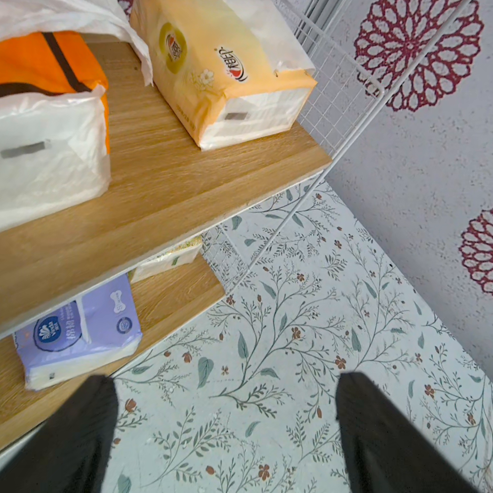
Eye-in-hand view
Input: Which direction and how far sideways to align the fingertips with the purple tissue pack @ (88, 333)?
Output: left by 5.3in
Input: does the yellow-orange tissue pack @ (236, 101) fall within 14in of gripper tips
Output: yep
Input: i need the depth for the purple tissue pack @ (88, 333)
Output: 12.2in
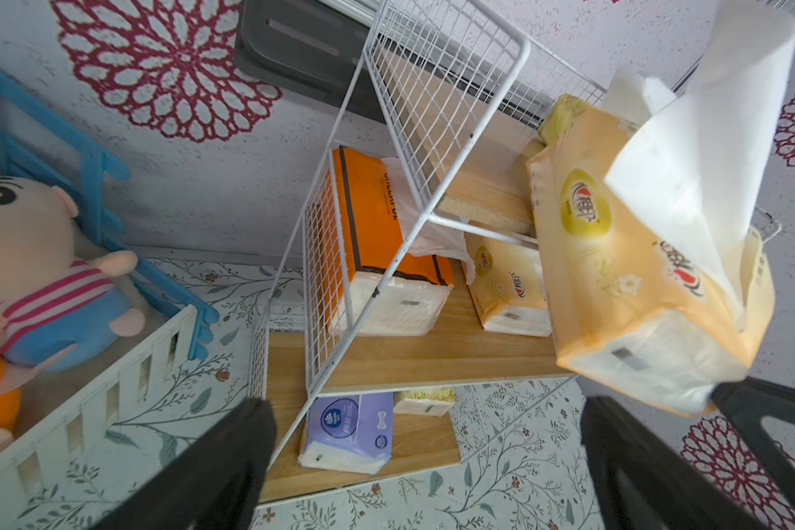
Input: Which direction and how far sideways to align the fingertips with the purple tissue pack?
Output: left by 4.1in
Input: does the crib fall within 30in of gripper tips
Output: yep
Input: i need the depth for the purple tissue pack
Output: 15.6in
